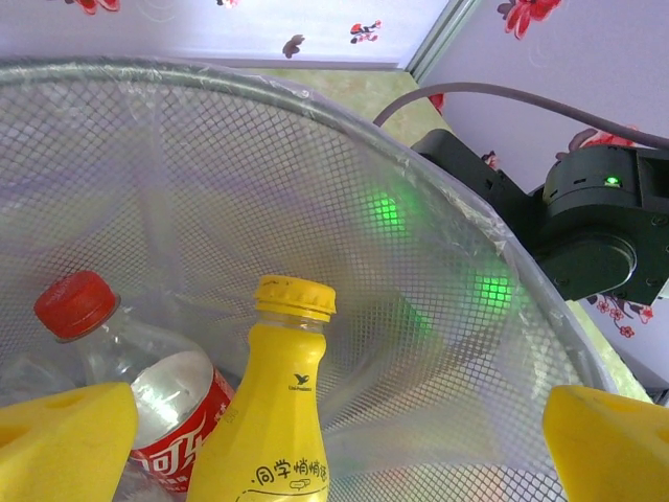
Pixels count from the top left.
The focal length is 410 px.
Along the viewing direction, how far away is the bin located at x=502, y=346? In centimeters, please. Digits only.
16.5
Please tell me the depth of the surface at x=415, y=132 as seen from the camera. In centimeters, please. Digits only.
71.1
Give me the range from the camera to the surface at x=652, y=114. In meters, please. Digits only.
0.591
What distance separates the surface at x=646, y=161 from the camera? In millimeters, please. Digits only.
215
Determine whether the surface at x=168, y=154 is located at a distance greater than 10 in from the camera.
no
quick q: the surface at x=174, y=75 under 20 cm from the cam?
yes
